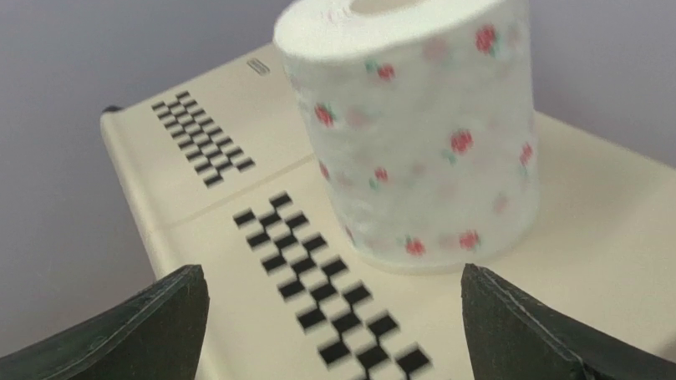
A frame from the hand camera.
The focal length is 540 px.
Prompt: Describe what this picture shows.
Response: A white roll printed with small red and pink motifs stands on a cream surface with black checkered patterns, with two dark gripper fingers at the bottom of the view.

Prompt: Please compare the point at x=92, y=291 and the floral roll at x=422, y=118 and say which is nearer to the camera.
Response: the floral roll at x=422, y=118

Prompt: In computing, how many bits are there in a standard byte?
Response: Eight

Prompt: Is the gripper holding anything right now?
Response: No, nothing

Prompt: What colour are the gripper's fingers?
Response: Black

